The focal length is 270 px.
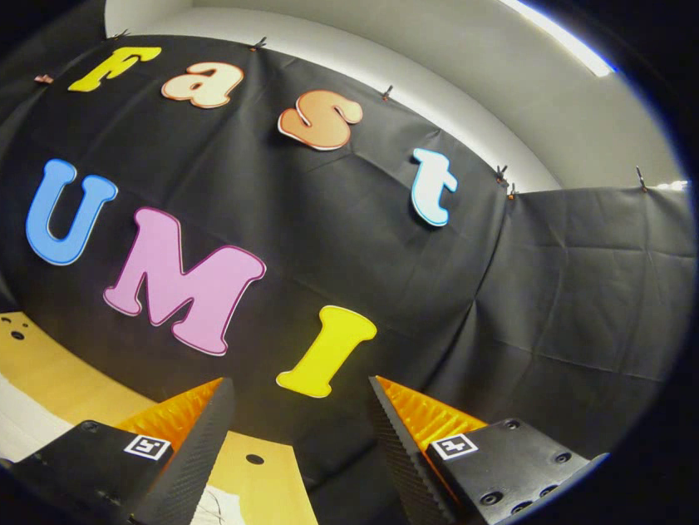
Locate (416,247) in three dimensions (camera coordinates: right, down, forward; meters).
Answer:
(0.180, -0.045, 0.695)

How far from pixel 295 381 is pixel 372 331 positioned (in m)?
0.25

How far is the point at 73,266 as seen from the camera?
0.42 m

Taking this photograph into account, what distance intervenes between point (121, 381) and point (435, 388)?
0.96 meters

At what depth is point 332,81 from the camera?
0.69 m

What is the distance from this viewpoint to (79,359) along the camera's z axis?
0.47 meters

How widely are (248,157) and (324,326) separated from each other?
19.75 inches

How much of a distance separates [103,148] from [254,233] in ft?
1.75

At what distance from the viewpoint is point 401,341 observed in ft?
2.27

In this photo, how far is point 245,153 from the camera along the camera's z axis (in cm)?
57.0

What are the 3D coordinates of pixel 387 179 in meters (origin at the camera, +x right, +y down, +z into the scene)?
(0.108, -0.246, 0.672)

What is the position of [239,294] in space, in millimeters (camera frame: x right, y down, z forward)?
(-245, 84, 561)

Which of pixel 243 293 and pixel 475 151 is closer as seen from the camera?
pixel 243 293

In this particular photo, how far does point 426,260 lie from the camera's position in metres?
0.71

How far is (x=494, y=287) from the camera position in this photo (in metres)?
0.74

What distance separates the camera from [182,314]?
0.53 metres

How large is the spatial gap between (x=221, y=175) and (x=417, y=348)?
2.381 feet

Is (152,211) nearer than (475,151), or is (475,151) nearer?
(152,211)

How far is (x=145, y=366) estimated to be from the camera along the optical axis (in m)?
0.52

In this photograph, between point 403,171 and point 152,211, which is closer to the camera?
point 152,211

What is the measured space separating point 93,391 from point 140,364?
0.20m
